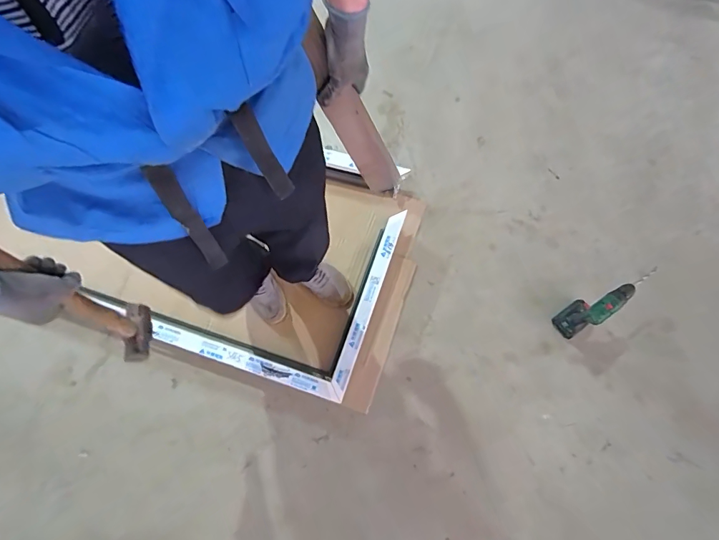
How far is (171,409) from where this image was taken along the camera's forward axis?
1.324 m

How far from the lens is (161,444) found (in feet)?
4.272

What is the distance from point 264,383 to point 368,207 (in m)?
0.662

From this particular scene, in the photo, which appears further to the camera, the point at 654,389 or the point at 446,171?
the point at 446,171

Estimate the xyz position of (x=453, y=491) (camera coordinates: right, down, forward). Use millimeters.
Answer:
(272, 630, 1186)

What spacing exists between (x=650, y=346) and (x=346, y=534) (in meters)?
1.037

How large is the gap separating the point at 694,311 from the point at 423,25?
1439mm

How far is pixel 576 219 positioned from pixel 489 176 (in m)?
0.322

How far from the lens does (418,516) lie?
1.177 meters

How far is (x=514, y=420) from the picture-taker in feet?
4.075

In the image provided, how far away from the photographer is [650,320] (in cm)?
121.8

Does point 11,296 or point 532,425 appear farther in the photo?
point 532,425

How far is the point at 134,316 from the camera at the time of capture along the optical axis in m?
0.806

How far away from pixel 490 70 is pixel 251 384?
1.456 m

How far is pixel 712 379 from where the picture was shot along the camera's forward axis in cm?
117.9

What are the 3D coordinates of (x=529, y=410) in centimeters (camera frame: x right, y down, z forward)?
(51.3, 42.3, 124.5)

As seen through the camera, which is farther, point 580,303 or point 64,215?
point 580,303

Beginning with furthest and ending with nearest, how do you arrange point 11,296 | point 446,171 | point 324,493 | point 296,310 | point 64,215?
point 446,171
point 296,310
point 324,493
point 11,296
point 64,215

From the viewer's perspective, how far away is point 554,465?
1.200 meters

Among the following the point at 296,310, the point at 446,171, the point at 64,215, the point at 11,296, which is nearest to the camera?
the point at 64,215

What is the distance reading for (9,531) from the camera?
1188 millimetres

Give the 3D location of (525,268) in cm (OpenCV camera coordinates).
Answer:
(54.2, -0.6, 134.3)

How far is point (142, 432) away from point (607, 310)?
139.1 centimetres
